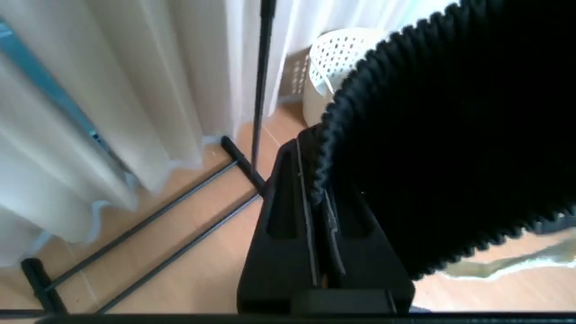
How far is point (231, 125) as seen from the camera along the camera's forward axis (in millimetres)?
1148

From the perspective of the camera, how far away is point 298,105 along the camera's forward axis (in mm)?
1415

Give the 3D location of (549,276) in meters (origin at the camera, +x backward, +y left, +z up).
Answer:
(-1.151, -1.049, -0.452)

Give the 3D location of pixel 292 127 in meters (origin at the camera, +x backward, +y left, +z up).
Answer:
(-1.356, -0.036, 0.164)

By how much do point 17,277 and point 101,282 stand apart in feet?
0.88

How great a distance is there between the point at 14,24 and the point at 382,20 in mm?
1282

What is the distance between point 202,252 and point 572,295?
142.2 centimetres

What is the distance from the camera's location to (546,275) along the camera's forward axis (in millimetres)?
1152

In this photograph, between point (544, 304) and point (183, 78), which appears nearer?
point (183, 78)

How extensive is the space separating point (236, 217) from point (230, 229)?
0.05 meters

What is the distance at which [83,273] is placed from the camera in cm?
99.3

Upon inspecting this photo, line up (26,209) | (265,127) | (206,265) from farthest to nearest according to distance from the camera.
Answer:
(265,127)
(206,265)
(26,209)

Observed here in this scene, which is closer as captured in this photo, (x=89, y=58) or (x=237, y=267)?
(x=89, y=58)

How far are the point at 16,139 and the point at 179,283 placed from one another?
63.1cm

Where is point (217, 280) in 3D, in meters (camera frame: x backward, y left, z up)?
(-1.019, 0.236, -0.410)

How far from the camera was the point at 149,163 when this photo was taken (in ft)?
3.46

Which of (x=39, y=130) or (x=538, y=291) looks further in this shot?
(x=538, y=291)

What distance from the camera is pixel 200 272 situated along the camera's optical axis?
3.371 feet

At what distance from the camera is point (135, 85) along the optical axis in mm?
801

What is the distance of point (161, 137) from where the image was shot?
3.375 ft

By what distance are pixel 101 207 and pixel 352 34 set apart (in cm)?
120.8

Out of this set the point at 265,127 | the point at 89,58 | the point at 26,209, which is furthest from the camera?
the point at 265,127

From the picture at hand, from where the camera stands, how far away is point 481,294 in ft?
3.57
